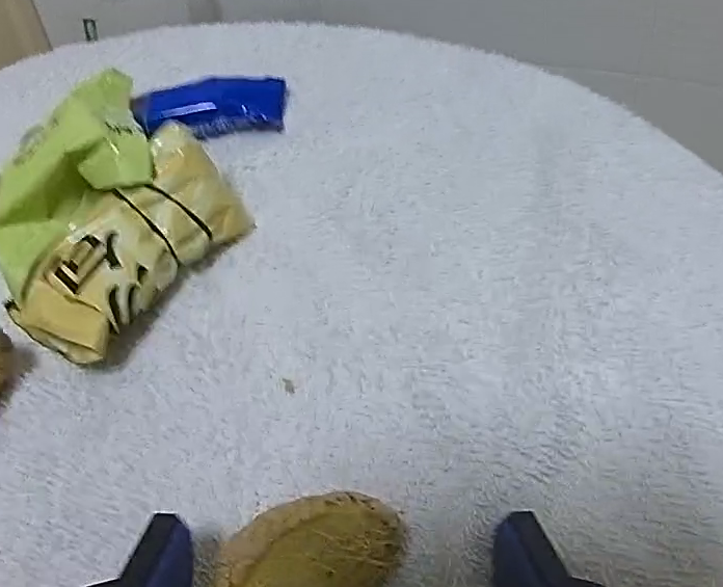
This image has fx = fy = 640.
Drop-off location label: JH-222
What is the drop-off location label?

The drop-off location label is JH-222.

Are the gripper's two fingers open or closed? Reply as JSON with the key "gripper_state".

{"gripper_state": "open"}

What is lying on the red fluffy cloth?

The fluffy cloth is white, not red; some packets and a brownish lump are on it.

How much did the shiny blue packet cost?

The photo doesn't show what the blue packet cost, so I can't tell.

how far apart the point at pixel (309, 555) and the surface at (170, 541)
In cm, please.

2.4

